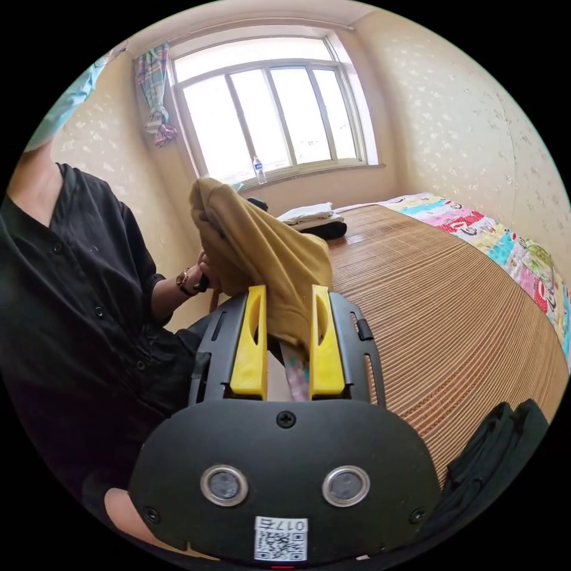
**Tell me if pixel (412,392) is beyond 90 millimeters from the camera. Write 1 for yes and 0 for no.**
1

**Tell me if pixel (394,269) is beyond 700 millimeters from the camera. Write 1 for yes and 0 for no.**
0

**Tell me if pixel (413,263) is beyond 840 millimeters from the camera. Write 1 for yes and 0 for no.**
0

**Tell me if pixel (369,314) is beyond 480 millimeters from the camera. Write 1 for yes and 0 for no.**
0

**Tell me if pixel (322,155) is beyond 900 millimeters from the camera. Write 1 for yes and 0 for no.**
1

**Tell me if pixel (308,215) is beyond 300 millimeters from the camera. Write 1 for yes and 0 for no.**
1

